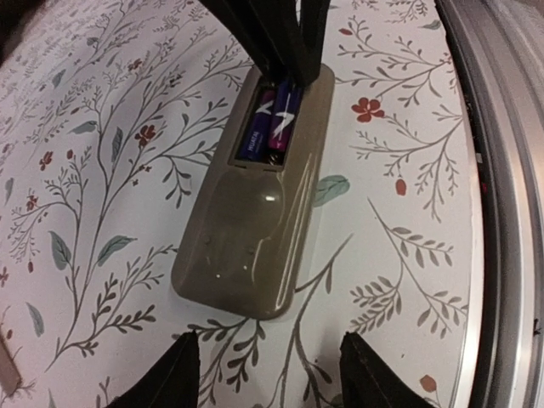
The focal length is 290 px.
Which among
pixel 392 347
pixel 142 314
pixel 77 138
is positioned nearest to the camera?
pixel 392 347

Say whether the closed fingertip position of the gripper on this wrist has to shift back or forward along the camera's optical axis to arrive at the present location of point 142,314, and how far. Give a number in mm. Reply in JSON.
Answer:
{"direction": "forward", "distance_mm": 24}

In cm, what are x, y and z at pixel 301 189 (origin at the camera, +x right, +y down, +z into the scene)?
(1.2, -0.4, 11.2)

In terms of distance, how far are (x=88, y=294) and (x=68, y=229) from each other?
0.150ft

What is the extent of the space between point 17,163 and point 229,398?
0.247m

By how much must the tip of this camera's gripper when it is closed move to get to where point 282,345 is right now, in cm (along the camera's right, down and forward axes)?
(0.5, 0.6, 1.1)

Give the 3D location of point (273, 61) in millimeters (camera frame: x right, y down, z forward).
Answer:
(2, -61, 119)

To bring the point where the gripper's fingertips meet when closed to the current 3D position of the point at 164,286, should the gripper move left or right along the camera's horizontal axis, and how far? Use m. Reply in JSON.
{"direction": "left", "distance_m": 0.048}

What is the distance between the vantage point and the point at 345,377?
0.085m

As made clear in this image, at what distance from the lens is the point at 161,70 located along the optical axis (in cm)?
19.3

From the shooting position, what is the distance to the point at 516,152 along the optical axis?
0.122 meters

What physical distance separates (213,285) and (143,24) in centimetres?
27.3

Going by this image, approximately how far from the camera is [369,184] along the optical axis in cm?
12.8

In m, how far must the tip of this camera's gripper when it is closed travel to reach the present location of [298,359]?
0.017

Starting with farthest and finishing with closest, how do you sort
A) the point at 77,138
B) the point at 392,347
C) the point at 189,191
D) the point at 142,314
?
1. the point at 77,138
2. the point at 189,191
3. the point at 142,314
4. the point at 392,347

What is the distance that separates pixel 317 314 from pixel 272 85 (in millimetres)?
106

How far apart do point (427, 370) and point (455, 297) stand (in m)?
0.032

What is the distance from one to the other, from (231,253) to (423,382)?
0.093 m

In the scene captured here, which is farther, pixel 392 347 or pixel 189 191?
pixel 189 191

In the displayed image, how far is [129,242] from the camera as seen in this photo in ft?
0.441

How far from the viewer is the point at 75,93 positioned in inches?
8.14

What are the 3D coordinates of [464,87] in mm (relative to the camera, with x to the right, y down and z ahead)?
(132, -76, 156)

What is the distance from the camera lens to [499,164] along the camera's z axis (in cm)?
12.7

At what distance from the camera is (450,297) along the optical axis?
10.1 cm

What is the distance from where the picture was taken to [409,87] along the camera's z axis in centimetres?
15.1

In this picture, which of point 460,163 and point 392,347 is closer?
point 392,347
